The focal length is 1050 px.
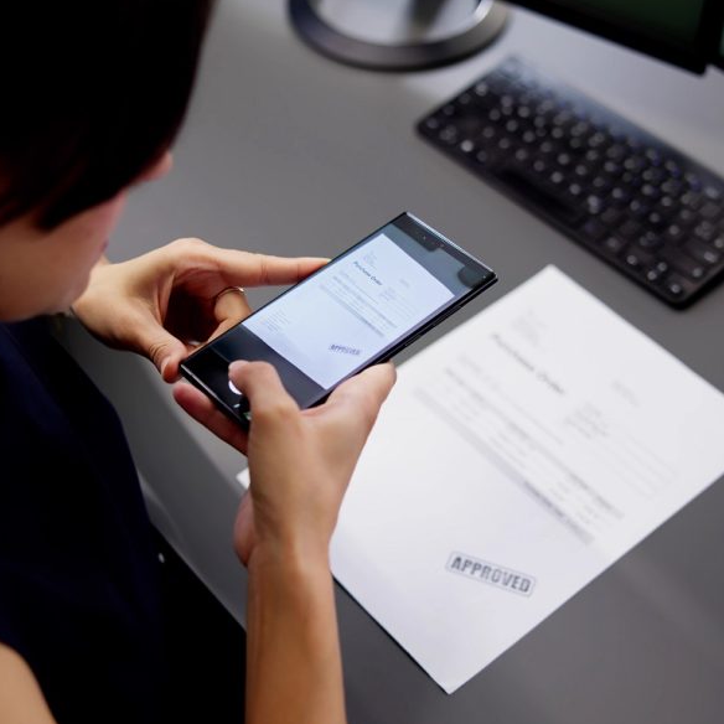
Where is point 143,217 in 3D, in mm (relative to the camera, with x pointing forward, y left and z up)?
(914, 190, 125)

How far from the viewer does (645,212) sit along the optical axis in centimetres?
88

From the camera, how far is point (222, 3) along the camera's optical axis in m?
1.11

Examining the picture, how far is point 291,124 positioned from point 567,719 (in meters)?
0.59

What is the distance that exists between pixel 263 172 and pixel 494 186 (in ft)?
0.67

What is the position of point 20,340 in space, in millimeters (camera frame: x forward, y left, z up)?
(751, 243, 15)

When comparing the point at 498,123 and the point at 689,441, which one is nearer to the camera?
the point at 689,441

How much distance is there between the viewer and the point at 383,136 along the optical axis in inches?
38.3

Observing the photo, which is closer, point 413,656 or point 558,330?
point 413,656

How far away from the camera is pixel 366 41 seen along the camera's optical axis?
1050mm

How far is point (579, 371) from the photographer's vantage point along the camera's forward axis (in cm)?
81

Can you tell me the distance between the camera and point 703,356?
0.82 metres

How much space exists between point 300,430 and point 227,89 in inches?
20.5

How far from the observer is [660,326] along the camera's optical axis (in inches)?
32.9

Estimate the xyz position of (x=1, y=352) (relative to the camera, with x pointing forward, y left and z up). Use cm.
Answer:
(68, 23, 1)

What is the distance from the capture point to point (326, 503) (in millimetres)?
607

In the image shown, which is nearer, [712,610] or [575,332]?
[712,610]

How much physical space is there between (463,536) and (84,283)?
0.31 metres

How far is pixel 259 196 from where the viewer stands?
925 millimetres

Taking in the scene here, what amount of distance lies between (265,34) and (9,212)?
659mm

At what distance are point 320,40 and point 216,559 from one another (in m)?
0.56
